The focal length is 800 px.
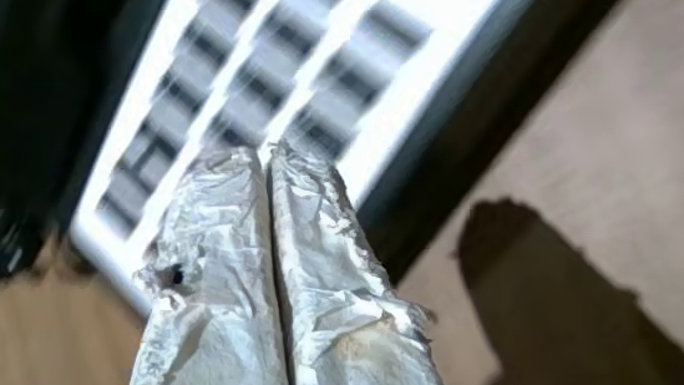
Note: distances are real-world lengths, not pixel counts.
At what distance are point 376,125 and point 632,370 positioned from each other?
3.42 inches

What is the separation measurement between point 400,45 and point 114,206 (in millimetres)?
98

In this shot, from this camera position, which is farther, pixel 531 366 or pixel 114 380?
pixel 114 380

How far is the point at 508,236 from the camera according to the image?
0.22m

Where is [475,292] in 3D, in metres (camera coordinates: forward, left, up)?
(0.219, -0.034, -0.026)

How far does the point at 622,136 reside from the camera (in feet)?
0.67

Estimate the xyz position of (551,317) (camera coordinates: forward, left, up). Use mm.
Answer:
(212, -51, -32)

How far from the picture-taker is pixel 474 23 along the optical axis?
17.1 centimetres

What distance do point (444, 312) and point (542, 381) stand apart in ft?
0.10

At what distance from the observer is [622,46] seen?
0.20m

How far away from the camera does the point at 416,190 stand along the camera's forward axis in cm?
19.3

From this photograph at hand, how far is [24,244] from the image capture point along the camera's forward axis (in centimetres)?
26.5

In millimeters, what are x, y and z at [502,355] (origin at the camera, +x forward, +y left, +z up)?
(216, -40, -43)

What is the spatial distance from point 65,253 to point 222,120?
11.1 centimetres

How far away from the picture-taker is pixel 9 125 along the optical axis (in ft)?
0.70

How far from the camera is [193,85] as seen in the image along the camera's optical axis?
0.671ft

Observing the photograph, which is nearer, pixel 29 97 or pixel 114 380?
pixel 29 97

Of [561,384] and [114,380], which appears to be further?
[114,380]

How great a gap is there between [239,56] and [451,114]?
0.05 meters

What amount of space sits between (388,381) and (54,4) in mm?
154

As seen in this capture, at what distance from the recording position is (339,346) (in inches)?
3.41
